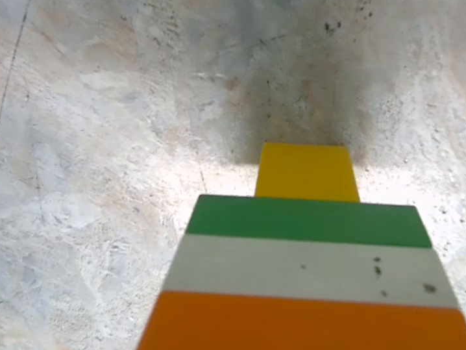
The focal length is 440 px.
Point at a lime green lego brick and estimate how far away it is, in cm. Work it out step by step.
Pixel: (245, 217)
Endpoints: (192, 213), (424, 227)
Apparent size = √((424 - 192)² + (227 - 213)²) = 232 px
Actual size ≈ 6.1 cm
Distance = focal length · actual size / apparent size = 440 · 6.1 / 232 = 11.6 cm
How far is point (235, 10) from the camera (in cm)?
14.9
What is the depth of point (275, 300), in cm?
9.0
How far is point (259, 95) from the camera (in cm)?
16.0
